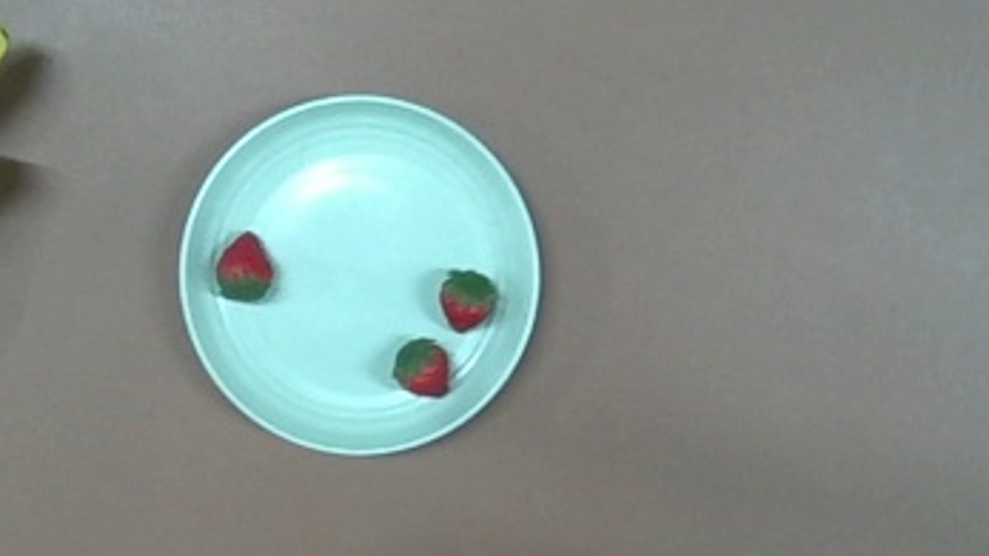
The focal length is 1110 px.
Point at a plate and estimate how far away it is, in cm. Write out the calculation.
Pixel: (369, 195)
Endpoints: (180, 276), (540, 276)
Size in pixels = 540 - 180 = 360 px
True size ≈ 20.0 cm
Distance from the camera = focal length × true size / size in pixels = 1110 × 20.0 / 360 = 61.7 cm
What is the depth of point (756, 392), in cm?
64.8
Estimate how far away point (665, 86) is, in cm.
61.8
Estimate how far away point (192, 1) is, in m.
0.610
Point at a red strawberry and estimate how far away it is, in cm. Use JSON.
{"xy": [420, 369], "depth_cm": 61.7}
